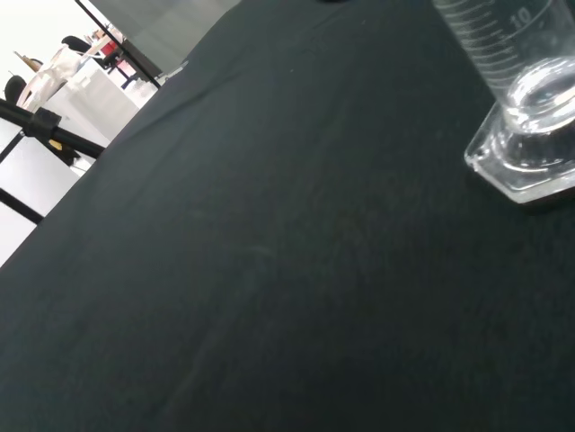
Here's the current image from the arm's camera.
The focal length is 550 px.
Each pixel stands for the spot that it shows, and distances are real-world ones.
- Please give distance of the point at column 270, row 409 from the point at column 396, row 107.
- 152 millimetres.
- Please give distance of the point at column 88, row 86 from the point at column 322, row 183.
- 2399 millimetres.
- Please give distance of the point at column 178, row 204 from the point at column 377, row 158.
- 174 millimetres.
